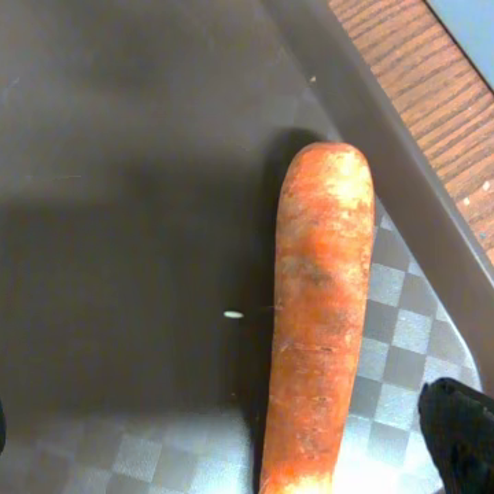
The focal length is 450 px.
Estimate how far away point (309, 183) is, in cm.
12.6
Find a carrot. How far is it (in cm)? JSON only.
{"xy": [325, 199], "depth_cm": 12.4}
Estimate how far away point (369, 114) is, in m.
0.15
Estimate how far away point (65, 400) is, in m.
0.14
